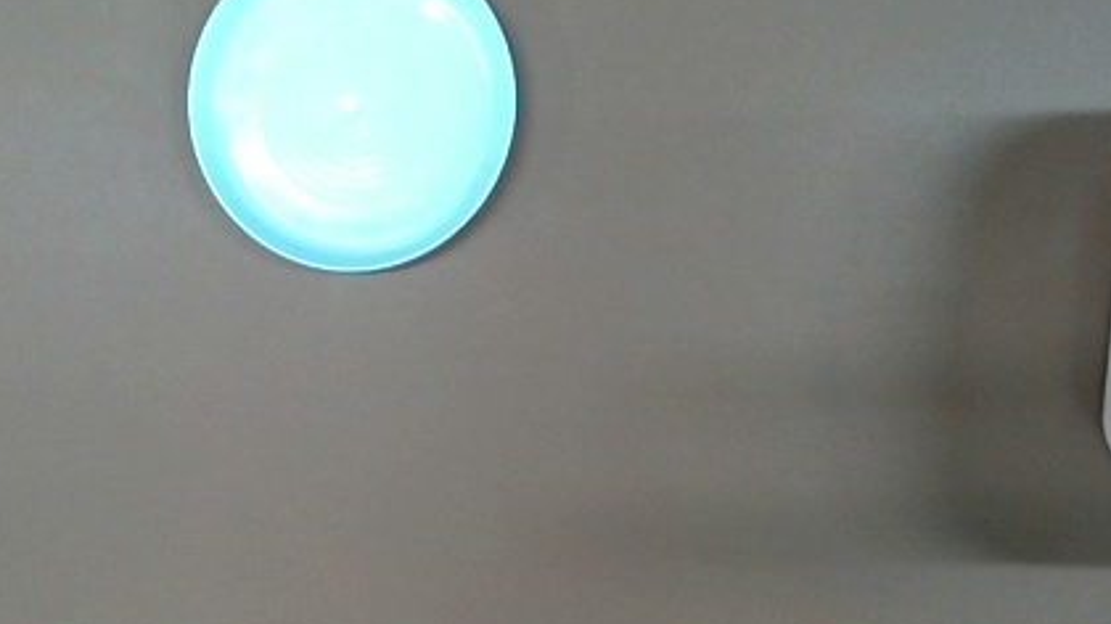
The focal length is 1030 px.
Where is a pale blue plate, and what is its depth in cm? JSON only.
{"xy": [350, 75], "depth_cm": 58.0}
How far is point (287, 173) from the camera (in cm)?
59.2
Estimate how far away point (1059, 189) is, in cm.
56.7
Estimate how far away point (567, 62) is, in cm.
57.7
